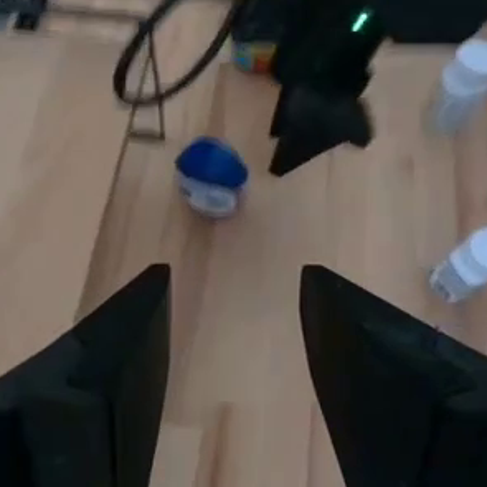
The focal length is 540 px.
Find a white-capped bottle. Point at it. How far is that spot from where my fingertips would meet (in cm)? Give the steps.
Where the fingertips would meet: pixel (244, 295), depth ≈ 11.0 cm
White-capped bottle: pixel (468, 75), depth ≈ 53.2 cm
Ahead = object depth - fingertip depth = 53.2 - 11.0 = 42.2 cm
Right of the fingertips ≈ 26.3 cm
Down from the fingertips ≈ -14.6 cm
Total distance = √(ahead² + right² + down²) = √(42.2² + 26.3² + (-14.6)²) = 51.8 cm
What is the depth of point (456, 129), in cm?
60.3
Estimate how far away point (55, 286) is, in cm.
38.0
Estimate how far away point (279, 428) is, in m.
0.467
